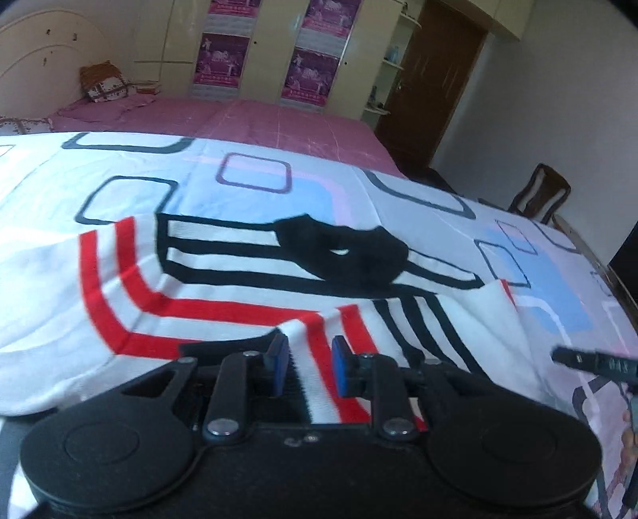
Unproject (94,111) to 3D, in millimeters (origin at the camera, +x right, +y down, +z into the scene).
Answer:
(-1100, -800, 1017)

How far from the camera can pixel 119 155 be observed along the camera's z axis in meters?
0.337

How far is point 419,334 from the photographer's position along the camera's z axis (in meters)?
0.242

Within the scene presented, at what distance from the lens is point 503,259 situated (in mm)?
427

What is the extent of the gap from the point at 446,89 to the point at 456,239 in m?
3.005

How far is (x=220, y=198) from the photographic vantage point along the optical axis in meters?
0.323

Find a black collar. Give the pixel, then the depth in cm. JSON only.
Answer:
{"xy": [342, 255], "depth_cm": 29.0}

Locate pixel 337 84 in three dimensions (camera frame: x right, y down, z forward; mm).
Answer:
(196, -1485, 2028)

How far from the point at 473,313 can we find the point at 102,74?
200.3cm

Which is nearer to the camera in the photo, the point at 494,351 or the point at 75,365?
the point at 75,365

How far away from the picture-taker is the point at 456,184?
275.0 cm

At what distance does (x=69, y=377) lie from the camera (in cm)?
12.3

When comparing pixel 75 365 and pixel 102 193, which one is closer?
pixel 75 365

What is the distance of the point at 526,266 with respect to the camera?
0.441 meters

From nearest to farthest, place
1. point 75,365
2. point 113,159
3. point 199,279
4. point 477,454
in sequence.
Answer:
point 477,454, point 75,365, point 199,279, point 113,159

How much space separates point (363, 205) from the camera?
40.1 cm

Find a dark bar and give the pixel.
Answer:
(594, 363)

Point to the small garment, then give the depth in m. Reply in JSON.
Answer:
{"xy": [247, 279], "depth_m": 0.238}

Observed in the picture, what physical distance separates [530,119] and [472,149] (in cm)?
78.7

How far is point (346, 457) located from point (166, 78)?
2542 mm
